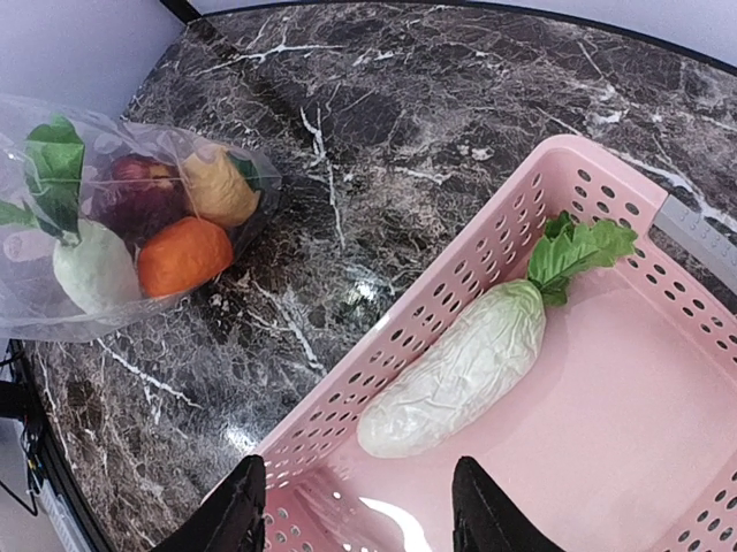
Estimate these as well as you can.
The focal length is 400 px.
Name the horizontal direction in the image that the pink basket near column 645, row 460 should be moved to align with the gripper. left
In the image, should the orange near column 183, row 255 move up or down to reach the pink basket near column 645, row 460? down
After a forward step of 10 cm, would the gripper's fingertips sit short of the pink basket near column 645, row 460? No.
Which way, closer to the camera or farther from it, must the pink basket near column 645, row 460 be carried to arrive at the orange near column 183, row 255? farther
